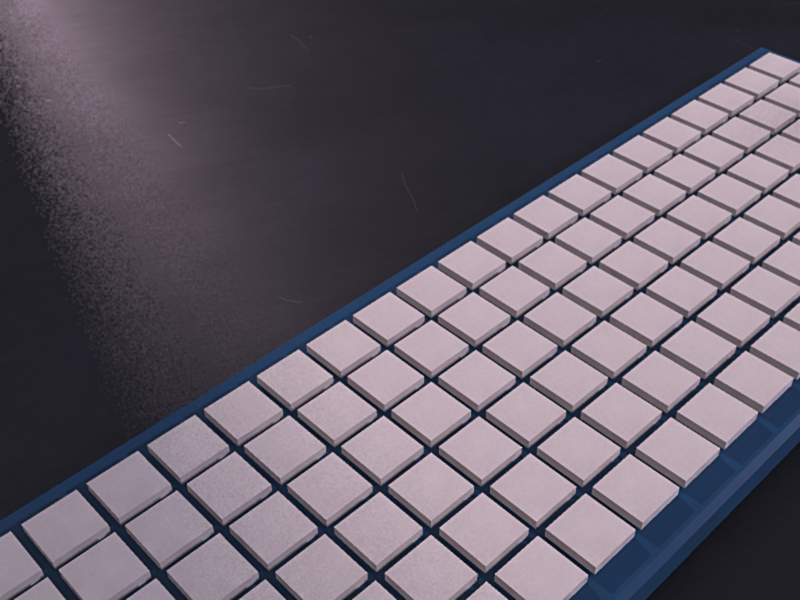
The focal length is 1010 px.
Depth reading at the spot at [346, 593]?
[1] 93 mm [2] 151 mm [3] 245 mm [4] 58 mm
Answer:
3
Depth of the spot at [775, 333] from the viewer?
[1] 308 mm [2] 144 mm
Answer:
1
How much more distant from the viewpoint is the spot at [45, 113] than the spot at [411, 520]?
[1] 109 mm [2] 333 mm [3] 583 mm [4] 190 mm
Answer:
4
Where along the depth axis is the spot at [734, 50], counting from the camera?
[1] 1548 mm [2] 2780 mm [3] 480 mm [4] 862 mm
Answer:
3
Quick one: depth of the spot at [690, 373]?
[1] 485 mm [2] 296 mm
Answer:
2
